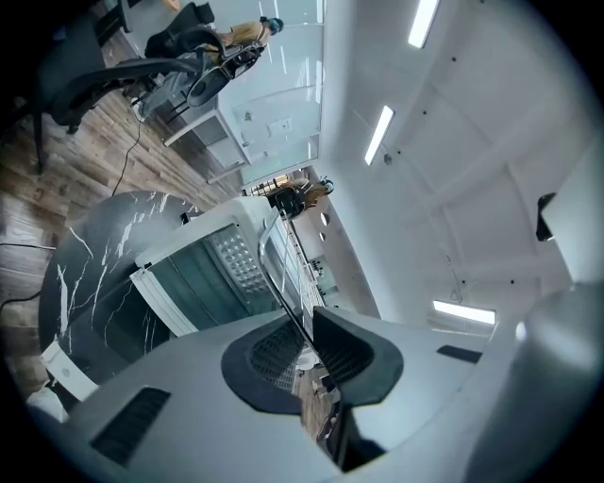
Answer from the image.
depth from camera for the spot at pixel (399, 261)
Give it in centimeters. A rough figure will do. Maybe 323 centimeters.
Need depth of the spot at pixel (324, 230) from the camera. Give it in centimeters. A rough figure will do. It's about 468 centimeters away.
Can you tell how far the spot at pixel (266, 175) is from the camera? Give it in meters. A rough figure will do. 3.56 meters.
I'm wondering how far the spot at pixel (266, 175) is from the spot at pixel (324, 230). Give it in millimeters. Straight line: 2450 millimeters.
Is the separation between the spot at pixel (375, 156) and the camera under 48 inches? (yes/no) no
